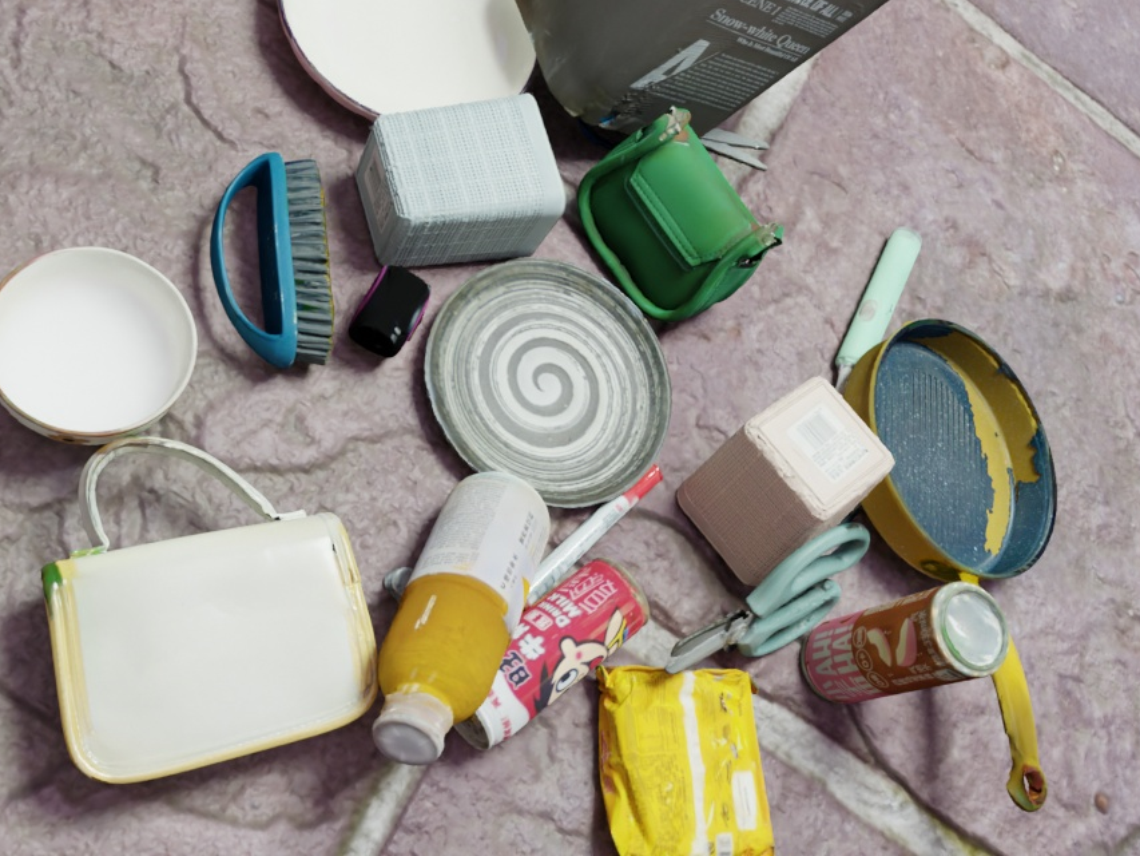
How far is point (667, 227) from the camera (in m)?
0.827
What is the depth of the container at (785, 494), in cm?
81.4
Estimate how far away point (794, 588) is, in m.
0.852
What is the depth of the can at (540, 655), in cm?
74.6
